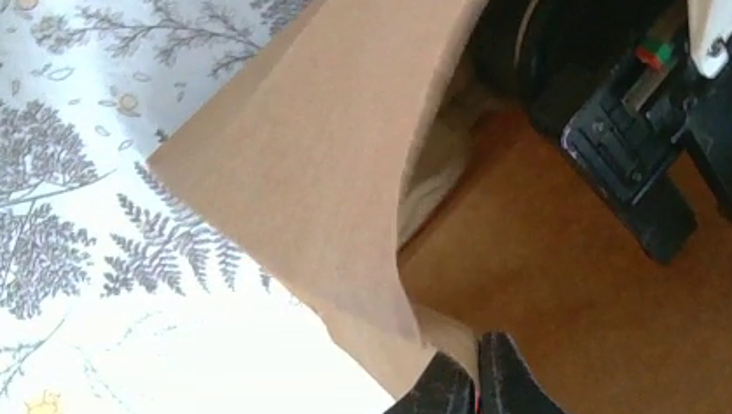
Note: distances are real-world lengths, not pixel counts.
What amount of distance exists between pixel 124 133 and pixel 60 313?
9.6 cm

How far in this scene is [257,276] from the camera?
423mm

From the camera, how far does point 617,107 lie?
0.640 ft

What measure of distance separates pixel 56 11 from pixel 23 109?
5.0 cm

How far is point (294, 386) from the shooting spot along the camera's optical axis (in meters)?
0.432

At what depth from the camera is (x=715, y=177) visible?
21.0 cm

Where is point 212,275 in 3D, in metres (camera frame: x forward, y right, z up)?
(0.418, -0.080, -0.037)

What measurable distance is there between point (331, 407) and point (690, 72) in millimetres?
310

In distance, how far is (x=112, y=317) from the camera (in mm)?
410

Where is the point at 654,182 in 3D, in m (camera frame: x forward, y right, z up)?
(0.226, 0.091, 0.008)

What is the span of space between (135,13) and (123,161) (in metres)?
0.074

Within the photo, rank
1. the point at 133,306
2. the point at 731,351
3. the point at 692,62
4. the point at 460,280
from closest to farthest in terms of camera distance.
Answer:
the point at 692,62 < the point at 731,351 < the point at 460,280 < the point at 133,306

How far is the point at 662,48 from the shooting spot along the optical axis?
7.34 inches

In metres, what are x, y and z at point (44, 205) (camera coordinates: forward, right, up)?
(0.399, -0.155, 0.000)

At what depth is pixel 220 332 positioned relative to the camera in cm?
42.2

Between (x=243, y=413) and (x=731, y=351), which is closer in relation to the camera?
(x=731, y=351)

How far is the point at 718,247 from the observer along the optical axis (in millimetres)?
256

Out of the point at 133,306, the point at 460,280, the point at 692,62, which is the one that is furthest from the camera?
the point at 133,306

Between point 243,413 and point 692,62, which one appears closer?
point 692,62

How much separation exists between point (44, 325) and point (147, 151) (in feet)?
0.332

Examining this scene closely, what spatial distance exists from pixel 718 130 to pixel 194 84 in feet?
0.924

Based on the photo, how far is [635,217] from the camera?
0.228 meters
